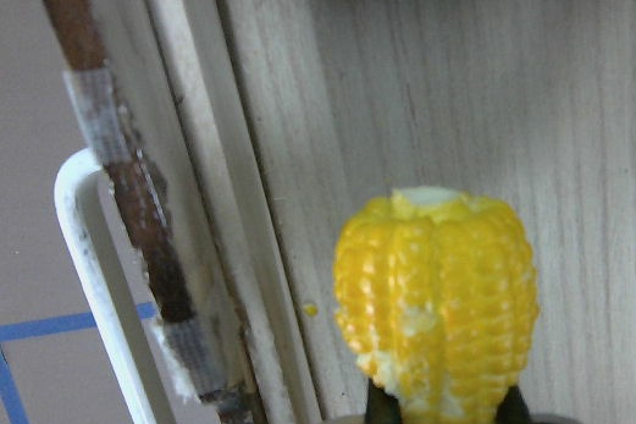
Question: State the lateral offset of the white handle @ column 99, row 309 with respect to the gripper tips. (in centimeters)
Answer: Looks like 10.3 centimeters left.

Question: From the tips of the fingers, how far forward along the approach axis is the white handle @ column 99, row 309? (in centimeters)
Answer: Around 1.5 centimeters to go.

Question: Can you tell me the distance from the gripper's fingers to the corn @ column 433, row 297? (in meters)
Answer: About 0.049 meters straight-line.

